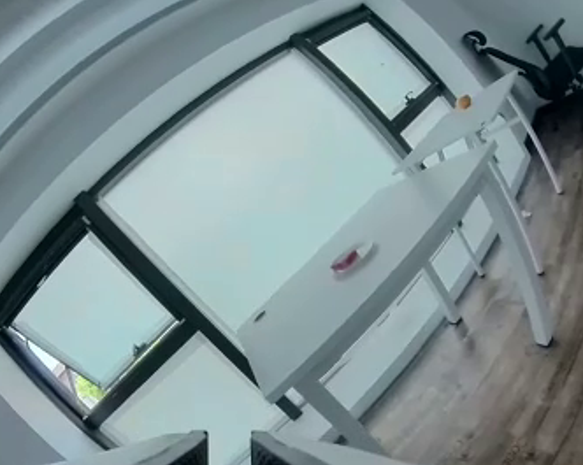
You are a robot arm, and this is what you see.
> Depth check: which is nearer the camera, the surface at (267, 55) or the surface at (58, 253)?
the surface at (58, 253)
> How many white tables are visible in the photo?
Two tables
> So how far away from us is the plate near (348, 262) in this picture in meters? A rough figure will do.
0.7 m
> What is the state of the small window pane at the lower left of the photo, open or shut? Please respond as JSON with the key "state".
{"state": "open"}
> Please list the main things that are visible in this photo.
Tables, windows, a small dish with something red, an orange object, black equipment, a wooden floor and gripper fingers
